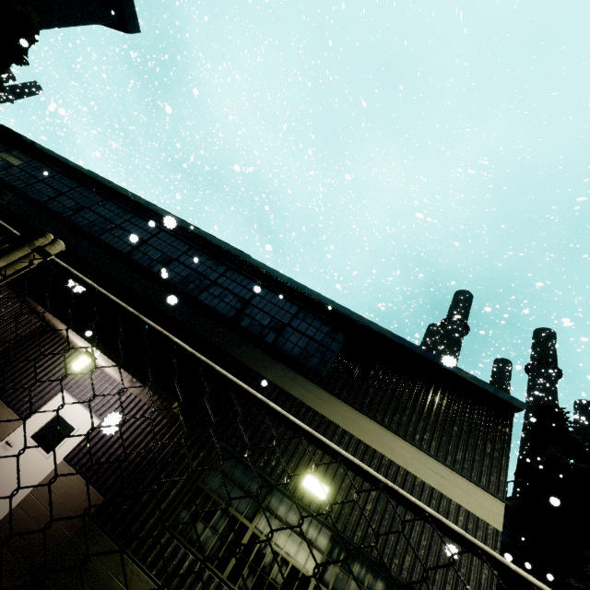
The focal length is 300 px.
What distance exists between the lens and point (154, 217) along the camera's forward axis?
9.47 meters

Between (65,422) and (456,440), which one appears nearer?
(456,440)

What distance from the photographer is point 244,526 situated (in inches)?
195

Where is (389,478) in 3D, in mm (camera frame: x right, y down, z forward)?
(1760, 3426, 5496)

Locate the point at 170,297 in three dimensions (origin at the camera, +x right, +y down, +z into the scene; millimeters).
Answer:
(-1930, 36, 4559)

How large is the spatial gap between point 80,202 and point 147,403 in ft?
23.4

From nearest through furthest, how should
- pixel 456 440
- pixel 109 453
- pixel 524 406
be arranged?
pixel 456 440 < pixel 524 406 < pixel 109 453

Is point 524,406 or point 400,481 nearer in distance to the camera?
point 400,481

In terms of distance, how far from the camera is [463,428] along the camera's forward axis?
6238 millimetres

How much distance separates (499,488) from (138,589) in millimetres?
6300

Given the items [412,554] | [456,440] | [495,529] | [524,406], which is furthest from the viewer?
[524,406]

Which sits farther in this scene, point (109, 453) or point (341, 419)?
point (109, 453)

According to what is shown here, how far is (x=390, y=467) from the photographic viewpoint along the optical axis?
18.4 feet

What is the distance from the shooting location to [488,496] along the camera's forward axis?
5.48 meters

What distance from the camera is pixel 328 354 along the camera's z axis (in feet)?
23.5

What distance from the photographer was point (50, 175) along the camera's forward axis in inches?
414

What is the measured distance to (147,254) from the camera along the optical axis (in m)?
8.60

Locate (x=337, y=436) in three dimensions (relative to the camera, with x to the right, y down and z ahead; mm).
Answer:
(853, 2814, 5867)

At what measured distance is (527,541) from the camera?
493 inches

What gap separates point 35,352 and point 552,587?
1950cm

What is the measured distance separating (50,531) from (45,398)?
119 inches

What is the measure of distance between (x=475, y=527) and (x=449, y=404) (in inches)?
85.4

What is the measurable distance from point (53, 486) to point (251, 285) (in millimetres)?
6313
